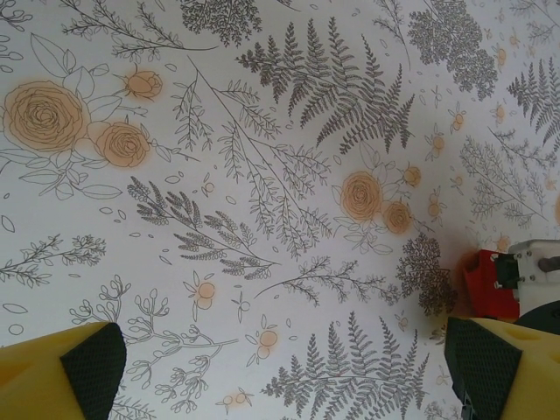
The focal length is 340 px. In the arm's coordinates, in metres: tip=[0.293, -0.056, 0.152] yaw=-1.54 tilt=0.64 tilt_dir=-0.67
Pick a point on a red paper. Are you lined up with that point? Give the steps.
Red paper: pixel (486, 283)
Going straight down, the gripper lands at: (193, 270)
Offset right in the picture ≈ 0.243 m
Offset up in the picture ≈ -0.027 m
Picture right, in the arm's axes = (cos(yaw), sin(yaw)) = (cos(-1.54), sin(-1.54)) = (0.031, -1.000)
Picture up, in the arm's axes = (-sin(yaw), cos(yaw)) = (1.000, 0.031)
Move = offset right × picture right + offset up × picture up = 0.243 × (0.031, -1.000) + (-0.027) × (1.000, 0.031) = (-0.019, -0.244) m
Goal = tip + move = (0.293, -0.056) + (-0.019, -0.244) = (0.274, -0.300) m
Distance to move = √((-0.019)² + (-0.244)²) = 0.245 m
Lined up (within 0.02 m)? 0.245 ≥ 0.02, so no
